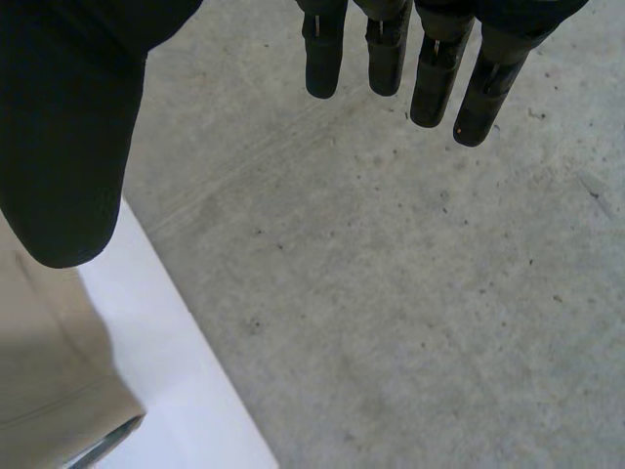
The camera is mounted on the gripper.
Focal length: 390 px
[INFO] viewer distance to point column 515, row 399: 19.8 in
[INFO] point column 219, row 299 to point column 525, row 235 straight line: 17.3 in
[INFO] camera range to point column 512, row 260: 20.3 in
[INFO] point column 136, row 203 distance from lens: 23.6 in
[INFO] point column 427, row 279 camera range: 20.9 in
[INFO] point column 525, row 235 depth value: 20.3 in
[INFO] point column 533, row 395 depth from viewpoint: 19.7 in
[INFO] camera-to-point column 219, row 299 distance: 22.4 in
